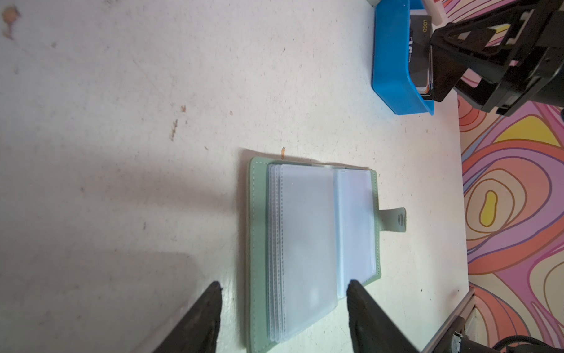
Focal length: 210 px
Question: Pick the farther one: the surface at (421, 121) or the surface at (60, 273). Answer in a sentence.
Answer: Comparing the surface at (421, 121) with the surface at (60, 273), the object at greater depth is the surface at (421, 121).

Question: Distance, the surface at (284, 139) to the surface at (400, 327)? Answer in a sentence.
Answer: The real-world distance between the surface at (284, 139) and the surface at (400, 327) is approximately 0.26 m.

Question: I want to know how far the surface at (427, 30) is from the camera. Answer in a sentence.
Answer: The camera is separated from the surface at (427, 30) by 0.24 m.

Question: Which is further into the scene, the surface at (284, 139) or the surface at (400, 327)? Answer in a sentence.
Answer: Checking the surface at (284, 139) against the surface at (400, 327), the farther from the camera turns out to be the surface at (400, 327).

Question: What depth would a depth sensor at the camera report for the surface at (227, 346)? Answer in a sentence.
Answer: From where the picture was taken, the surface at (227, 346) is about 0.11 m away.

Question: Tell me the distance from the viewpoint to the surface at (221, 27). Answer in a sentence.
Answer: The z-distance from the camera to the surface at (221, 27) is 0.12 m.

